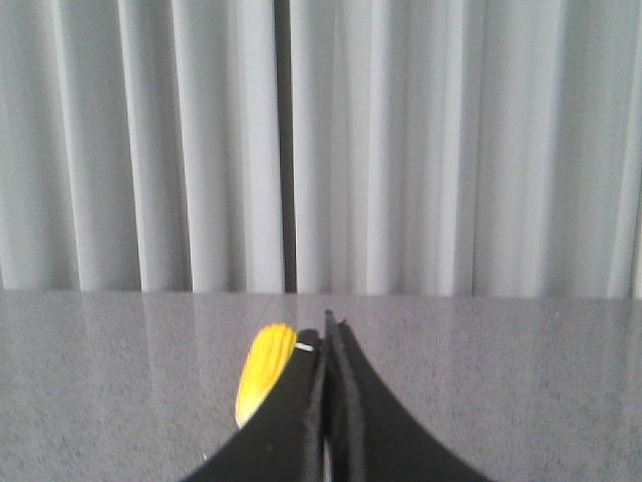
[request] Let me know the depth of the point at (594, 111). (in inches)
[reply] 28 inches.
[request] From the camera, how far is the point at (583, 258), in inches?
[reply] 30 inches.
[request] Which has the larger depth value, the point at (22, 464) or the point at (544, 17)?
[reply] The point at (544, 17).
[request] The point at (632, 237) — depth, in inches?
[reply] 29 inches.
